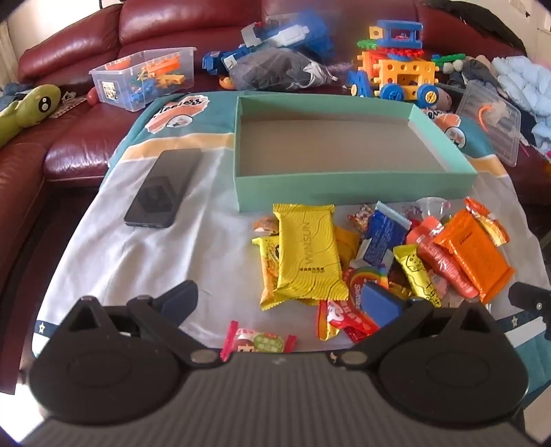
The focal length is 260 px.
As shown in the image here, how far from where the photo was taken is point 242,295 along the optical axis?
25.8 cm

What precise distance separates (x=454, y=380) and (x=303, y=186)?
0.903 feet

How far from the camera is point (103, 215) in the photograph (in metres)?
0.33

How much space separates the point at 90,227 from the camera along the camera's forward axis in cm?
31.1

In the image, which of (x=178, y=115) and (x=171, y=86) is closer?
(x=178, y=115)

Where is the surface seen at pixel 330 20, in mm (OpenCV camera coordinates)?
(202, -773, 749)

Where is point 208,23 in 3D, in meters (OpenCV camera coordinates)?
(-0.301, -0.855, 0.838)

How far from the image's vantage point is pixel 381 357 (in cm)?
5.9

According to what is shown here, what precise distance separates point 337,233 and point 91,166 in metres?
0.71

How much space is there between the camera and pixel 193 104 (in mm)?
528

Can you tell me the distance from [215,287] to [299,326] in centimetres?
9.7

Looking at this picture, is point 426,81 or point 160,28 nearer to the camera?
point 426,81

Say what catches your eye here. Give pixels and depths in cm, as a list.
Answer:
- red sofa [155,24]: 81.5 cm
- blue pack [384,236]: 28.2 cm
- black phone [163,188]: 34.7 cm
- orange pack [473,255]: 23.6 cm
- thin yellow cheese bar [418,275]: 24.3 cm
- small red-ended candy [257,339]: 21.4 cm

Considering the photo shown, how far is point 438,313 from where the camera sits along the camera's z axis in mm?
79

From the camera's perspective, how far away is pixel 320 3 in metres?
0.78

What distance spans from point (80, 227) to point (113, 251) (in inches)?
3.96

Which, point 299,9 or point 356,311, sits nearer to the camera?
point 356,311

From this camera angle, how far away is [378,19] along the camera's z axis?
78.5 centimetres
